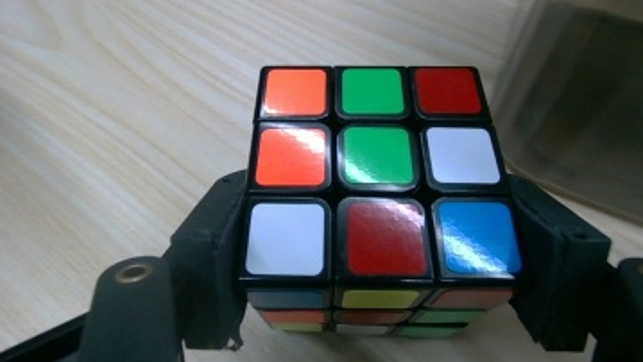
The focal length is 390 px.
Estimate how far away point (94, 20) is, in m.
0.199
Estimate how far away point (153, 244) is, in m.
0.138
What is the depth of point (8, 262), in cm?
13.4
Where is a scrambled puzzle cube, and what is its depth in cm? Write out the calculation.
Location: (380, 255)
Opposite edges: (248, 201), (509, 201)
Size in the image = 509 - 248 = 261 px
Actual size ~ 4.8 cm
Depth = focal length * actual size / size in the image = 390 * 4.8 / 261 = 7.2 cm
